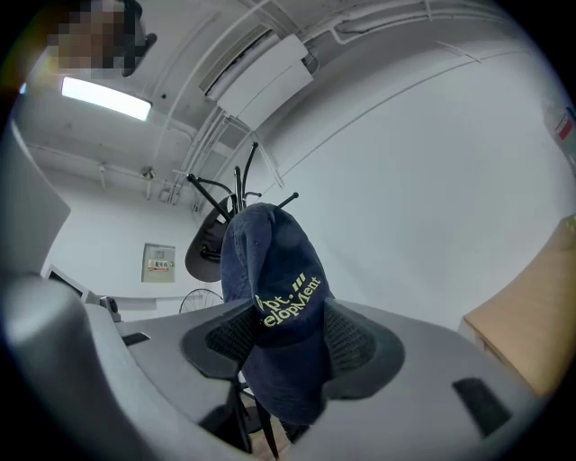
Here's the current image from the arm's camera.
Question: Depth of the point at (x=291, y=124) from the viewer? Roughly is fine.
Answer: Approx. 139 centimeters

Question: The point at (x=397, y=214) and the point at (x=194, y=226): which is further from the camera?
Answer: The point at (x=194, y=226)

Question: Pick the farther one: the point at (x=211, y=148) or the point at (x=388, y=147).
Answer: The point at (x=211, y=148)

